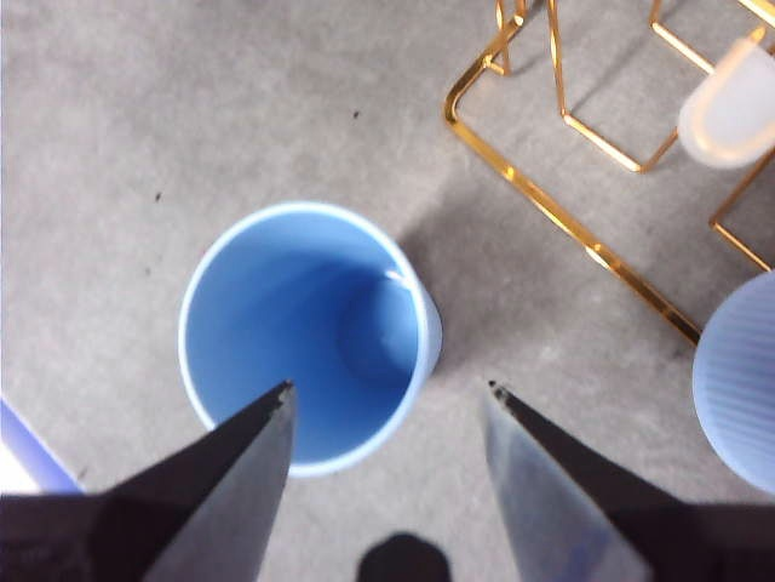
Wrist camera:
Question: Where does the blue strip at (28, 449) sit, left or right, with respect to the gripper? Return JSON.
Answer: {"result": "left"}

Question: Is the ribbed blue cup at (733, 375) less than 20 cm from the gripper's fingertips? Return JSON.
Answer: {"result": true}

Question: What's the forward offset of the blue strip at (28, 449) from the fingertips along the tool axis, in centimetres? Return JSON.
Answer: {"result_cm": 16.1}

